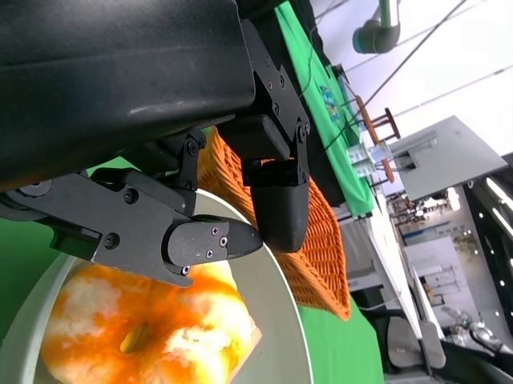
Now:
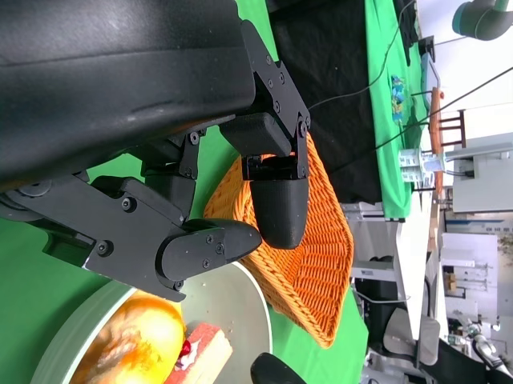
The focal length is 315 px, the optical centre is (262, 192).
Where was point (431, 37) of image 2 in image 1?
[339, 64]
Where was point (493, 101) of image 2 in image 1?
[406, 108]
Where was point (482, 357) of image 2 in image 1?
[482, 344]
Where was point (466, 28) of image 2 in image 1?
[365, 45]
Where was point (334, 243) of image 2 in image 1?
[318, 220]
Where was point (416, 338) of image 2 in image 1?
[420, 338]
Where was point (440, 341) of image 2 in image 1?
[441, 341]
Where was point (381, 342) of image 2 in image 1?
[388, 359]
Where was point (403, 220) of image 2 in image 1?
[370, 214]
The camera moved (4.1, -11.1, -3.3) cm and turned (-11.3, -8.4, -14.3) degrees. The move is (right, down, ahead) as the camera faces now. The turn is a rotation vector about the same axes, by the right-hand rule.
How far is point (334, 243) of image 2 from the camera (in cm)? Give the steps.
In image 1: (318, 220)
Lens distortion: small
Without the rotation = (318, 220) rotated by (11.3, 8.4, 14.3) degrees = (365, 177)
Parallax in y = 177 - 243 = -66 px
Pixels from centre = 177 - 192 = -15 px
Depth = (focal length * move down - pixels from centre * move ahead) / parallax = (315 * (-11.1) - (-15) * (-3.3)) / (-66) = (-3496.5 - 49.5) / (-66) = -3546 / (-66) = 53.7 cm
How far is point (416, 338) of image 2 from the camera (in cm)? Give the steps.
In image 1: (420, 338)
Lens distortion: small
Without the rotation = (420, 338) rotated by (11.3, 8.4, 14.3) degrees = (431, 315)
Parallax in y = 315 - 338 = -23 px
Pixels from centre = 315 - 192 = 123 px
Depth = (focal length * move down - pixels from centre * move ahead) / parallax = (315 * (-11.1) - 123 * (-3.3)) / (-23) = (-3496.5 - (-405.9)) / (-23) = -3090.6 / (-23) = 134.4 cm
